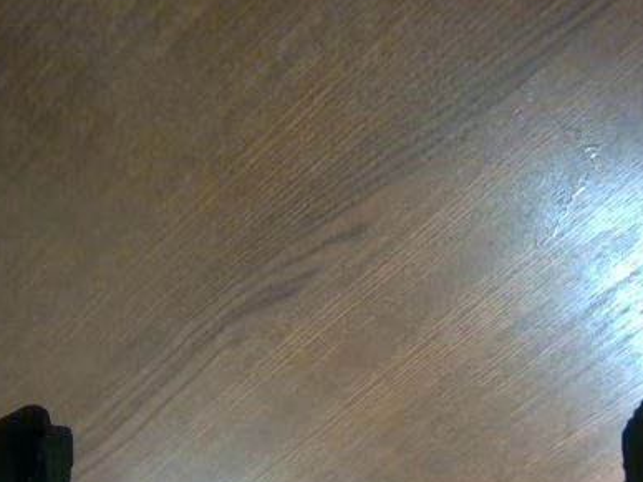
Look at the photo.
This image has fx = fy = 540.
distance from camera to pixel (236,390) (millimeters)? Its depth is about 313 millimeters.
Report the depth value at pixel (348,128). In millimeters, please. Somewhere near 276 millimeters.
distance from camera to pixel (458,123) (millimeters)? It's about 275 millimeters away.
What's the length of the vector from pixel (254,459) to pixel (103,395) (millimeters)? That's roughly 98 millimeters.
Pixel (315,323) — depth (millimeters)? 303 millimeters from the camera.
What depth does the camera see pixel (254,459) at (millimeters)? Estimated at 325 millimeters.
